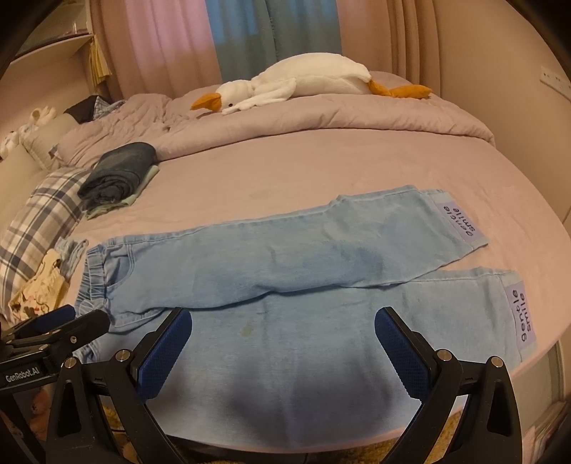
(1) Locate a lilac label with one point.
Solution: (460, 221)
